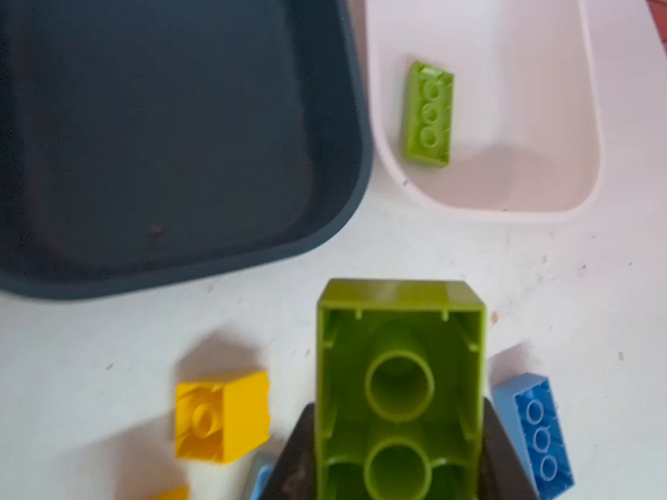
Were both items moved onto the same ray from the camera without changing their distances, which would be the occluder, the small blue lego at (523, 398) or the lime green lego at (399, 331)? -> the lime green lego
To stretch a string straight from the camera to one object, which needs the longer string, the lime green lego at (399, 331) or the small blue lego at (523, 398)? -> the small blue lego
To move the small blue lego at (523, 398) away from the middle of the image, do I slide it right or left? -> right
